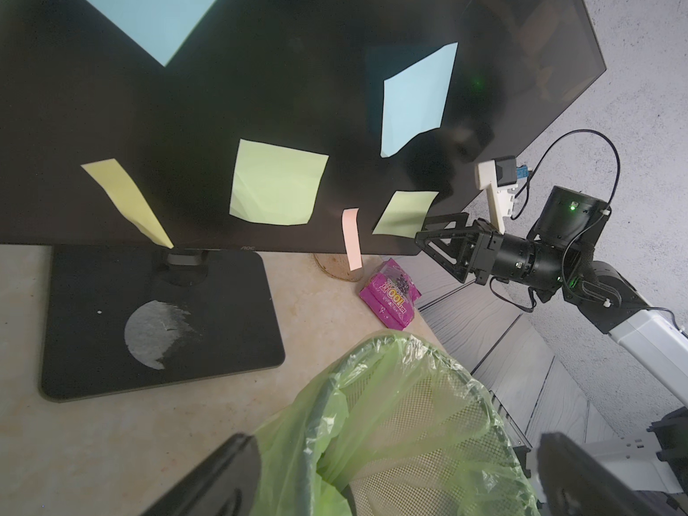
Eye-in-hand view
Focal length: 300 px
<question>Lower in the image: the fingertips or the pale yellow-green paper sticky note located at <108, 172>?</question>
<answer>the fingertips</answer>
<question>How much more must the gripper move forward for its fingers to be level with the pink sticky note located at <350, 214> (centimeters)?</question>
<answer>approximately 28.9 centimeters</answer>
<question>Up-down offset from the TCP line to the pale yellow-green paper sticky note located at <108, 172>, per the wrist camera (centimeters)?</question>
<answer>5.0 centimeters up</answer>
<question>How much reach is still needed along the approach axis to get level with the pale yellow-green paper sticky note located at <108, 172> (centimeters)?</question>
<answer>approximately 14.8 centimeters</answer>
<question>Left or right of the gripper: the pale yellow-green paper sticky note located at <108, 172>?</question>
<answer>left</answer>
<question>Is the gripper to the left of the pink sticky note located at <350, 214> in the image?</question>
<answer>no</answer>
